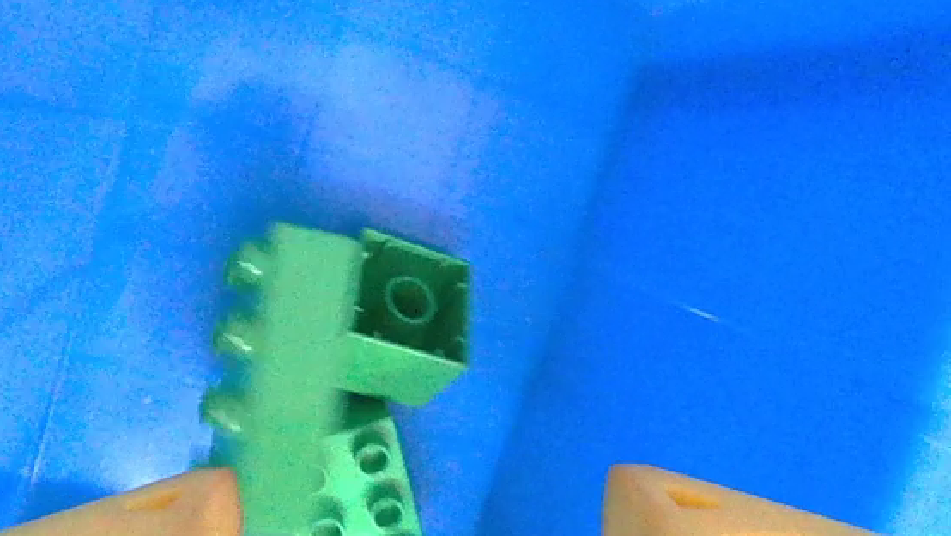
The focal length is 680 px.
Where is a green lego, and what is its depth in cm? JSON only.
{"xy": [407, 344], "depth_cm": 17.1}
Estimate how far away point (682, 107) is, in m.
0.17
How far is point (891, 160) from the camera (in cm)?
11.5
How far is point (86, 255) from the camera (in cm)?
16.4
